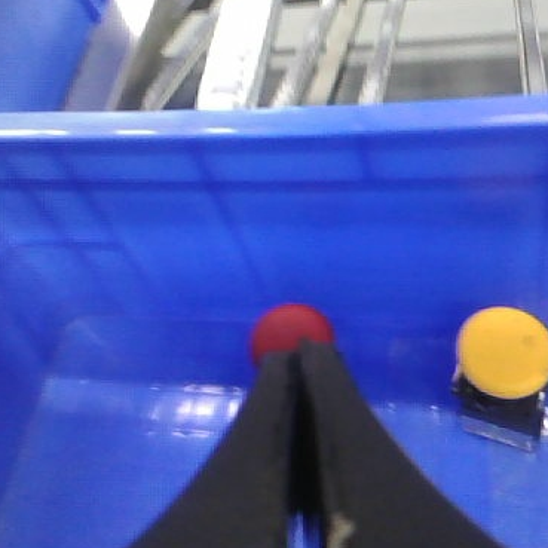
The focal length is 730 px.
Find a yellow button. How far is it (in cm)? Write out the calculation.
Pixel: (507, 354)
Edge pixels: (507, 308), (507, 398)
Apparent span = 398 - 308 = 90 px
Actual span ≈ 3.5 cm
Depth = focal length · actual span / apparent span = 730 · 3.5 / 90 = 28.4 cm
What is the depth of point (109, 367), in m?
0.398
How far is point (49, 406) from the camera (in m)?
0.391
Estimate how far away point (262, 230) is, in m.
0.321
